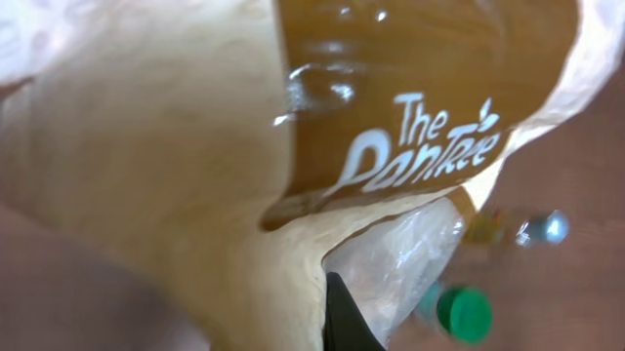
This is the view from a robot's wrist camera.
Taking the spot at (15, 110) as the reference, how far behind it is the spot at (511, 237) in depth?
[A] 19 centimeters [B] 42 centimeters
B
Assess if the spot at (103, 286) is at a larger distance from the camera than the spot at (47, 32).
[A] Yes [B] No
A
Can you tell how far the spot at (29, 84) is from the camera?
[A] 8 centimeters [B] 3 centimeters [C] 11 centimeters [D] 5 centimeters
C
